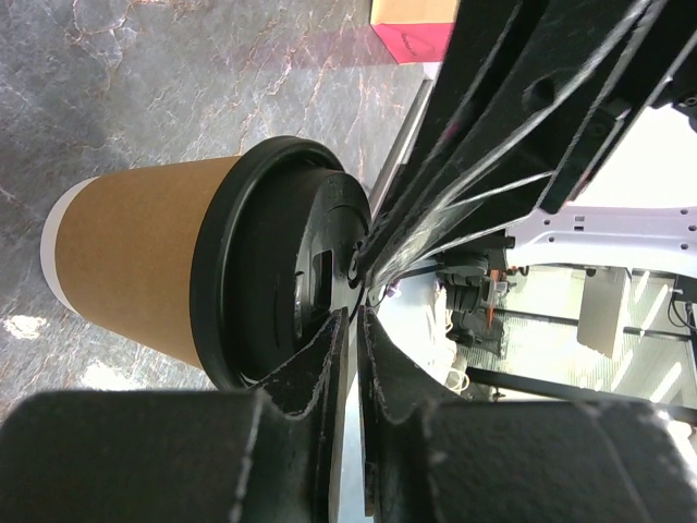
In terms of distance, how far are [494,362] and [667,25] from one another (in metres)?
4.57

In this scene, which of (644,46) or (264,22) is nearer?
(644,46)

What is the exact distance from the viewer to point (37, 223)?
15.2cm

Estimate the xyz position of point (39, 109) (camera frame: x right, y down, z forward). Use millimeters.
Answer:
(-111, -54, 149)

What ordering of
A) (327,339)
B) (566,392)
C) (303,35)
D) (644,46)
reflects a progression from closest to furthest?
(327,339) → (644,46) → (303,35) → (566,392)

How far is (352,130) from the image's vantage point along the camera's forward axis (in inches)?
16.13

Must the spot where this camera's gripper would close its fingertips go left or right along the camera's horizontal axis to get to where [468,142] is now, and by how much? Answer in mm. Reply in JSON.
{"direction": "right", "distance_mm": 37}

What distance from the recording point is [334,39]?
354 millimetres

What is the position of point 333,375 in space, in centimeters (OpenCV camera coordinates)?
(-0.5, 2.6, 10.0)

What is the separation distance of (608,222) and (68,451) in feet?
1.52

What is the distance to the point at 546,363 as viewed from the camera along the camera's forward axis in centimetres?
421.2

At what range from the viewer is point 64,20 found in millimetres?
153

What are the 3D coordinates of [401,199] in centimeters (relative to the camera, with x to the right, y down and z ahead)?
(1.6, -2.1, 14.3)

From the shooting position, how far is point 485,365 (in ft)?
14.38

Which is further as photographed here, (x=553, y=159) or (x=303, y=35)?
(x=303, y=35)

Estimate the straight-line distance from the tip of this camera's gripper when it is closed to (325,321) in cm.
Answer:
1.9

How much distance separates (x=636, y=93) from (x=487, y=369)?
4564 millimetres

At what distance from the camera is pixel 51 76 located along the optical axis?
0.496ft

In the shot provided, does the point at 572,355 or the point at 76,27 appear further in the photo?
the point at 572,355

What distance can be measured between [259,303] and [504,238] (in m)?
0.37

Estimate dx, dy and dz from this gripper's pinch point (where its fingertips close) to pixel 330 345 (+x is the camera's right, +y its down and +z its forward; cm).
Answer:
(-0.4, 0.2, -4.3)

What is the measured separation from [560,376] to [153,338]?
15.357 ft

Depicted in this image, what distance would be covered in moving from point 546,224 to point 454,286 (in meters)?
0.47

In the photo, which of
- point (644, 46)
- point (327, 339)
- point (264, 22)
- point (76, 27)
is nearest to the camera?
point (327, 339)

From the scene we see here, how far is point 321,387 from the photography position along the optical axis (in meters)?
0.09

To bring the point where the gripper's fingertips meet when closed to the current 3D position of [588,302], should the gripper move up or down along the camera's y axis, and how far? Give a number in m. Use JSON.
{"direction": "down", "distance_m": 0.086}

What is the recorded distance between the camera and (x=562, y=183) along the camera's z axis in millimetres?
166
